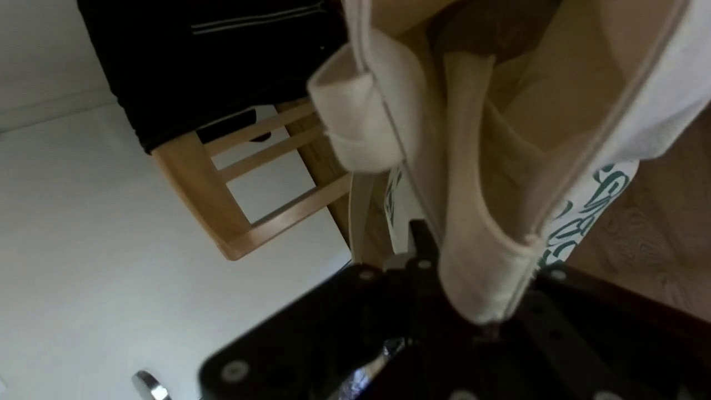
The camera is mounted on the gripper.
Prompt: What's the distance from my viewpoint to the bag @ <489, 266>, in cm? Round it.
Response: 9 centimeters.

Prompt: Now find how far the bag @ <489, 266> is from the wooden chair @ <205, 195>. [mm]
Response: 570 millimeters.

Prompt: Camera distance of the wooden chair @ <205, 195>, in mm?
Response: 600 millimeters.

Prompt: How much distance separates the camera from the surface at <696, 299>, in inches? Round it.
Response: 42 inches.

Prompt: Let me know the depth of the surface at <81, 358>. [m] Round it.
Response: 1.05 meters.

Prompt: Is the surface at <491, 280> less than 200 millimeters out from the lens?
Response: Yep.

